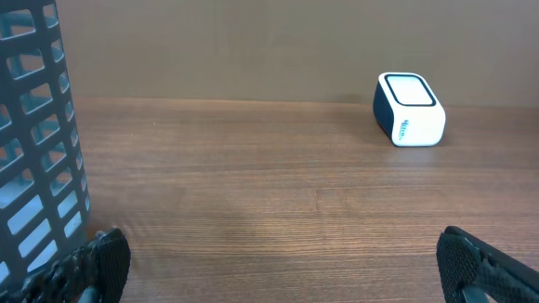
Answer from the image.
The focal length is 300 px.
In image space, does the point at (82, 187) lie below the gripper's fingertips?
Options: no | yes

no

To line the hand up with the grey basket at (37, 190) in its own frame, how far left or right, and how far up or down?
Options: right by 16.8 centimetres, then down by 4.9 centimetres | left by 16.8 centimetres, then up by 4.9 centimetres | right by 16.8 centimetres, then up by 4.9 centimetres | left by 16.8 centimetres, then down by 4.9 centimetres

left by 16.8 centimetres, then down by 4.9 centimetres

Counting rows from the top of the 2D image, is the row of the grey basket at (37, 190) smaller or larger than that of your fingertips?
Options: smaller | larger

smaller

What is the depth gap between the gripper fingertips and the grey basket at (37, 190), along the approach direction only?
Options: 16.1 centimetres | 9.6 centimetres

9.6 centimetres

